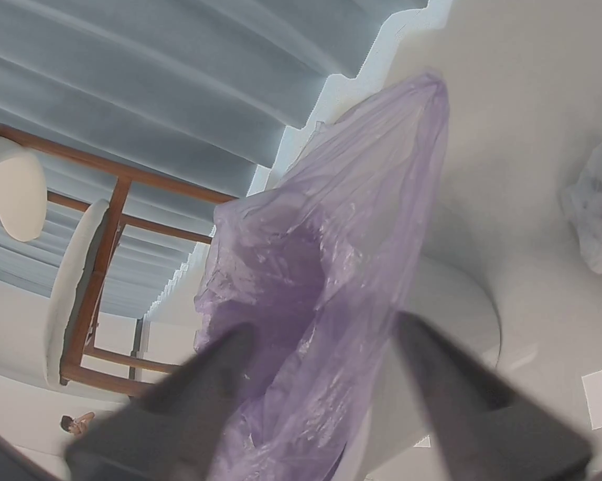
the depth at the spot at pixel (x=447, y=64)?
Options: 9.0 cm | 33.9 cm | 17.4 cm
33.9 cm
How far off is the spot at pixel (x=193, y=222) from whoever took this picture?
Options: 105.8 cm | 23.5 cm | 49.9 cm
105.8 cm
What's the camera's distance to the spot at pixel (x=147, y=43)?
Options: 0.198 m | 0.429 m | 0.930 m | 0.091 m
0.429 m
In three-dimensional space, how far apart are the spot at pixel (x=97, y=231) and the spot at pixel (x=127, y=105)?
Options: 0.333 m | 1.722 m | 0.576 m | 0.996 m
0.333 m
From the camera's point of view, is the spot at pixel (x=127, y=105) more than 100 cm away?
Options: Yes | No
No
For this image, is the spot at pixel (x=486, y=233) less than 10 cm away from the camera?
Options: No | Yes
No
